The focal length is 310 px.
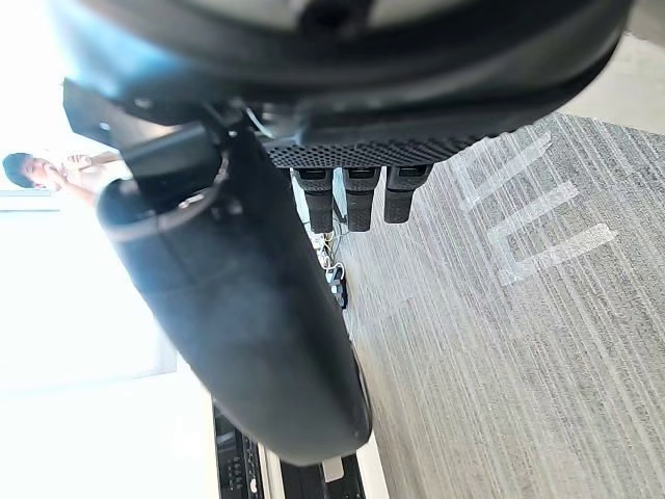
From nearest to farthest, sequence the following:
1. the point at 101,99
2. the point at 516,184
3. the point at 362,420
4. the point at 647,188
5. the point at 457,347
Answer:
1. the point at 101,99
2. the point at 362,420
3. the point at 647,188
4. the point at 516,184
5. the point at 457,347

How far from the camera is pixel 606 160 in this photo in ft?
2.095

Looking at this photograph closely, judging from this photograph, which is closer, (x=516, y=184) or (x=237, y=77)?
(x=237, y=77)

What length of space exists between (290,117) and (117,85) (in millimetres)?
23

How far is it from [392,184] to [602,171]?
73.0cm

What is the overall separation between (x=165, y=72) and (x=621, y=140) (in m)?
0.840

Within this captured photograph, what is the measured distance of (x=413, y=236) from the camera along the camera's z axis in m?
1.217

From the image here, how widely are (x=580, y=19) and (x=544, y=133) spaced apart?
2.833 ft

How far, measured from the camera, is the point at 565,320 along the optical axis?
73.0 cm

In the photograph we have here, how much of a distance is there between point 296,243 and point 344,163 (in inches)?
2.11

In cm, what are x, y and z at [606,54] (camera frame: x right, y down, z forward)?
(5.2, -3.9, 5.9)

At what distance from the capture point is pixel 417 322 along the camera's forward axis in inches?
48.33

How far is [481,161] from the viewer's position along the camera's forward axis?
90.5 cm

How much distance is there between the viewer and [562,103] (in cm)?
6.6

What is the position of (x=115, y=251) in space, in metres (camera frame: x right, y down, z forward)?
(-0.028, -0.001, 0.040)

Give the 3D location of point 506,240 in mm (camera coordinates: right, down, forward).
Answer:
(458, -43, 850)

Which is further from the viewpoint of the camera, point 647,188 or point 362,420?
point 647,188

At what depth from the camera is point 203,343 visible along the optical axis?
4.6 cm

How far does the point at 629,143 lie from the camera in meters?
0.599

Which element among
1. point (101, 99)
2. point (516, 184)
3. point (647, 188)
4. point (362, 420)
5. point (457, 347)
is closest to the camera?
point (101, 99)

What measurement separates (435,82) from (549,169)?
863mm

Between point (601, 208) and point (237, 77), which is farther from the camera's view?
point (601, 208)

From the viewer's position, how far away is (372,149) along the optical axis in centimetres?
8.1
